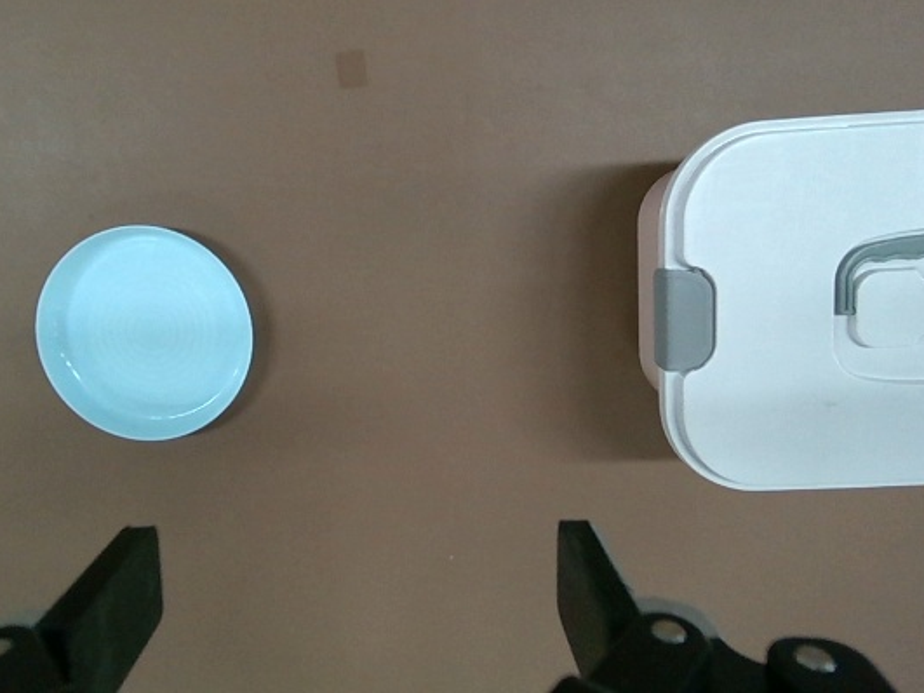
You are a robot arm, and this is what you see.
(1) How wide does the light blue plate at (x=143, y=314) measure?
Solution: ~187 mm.
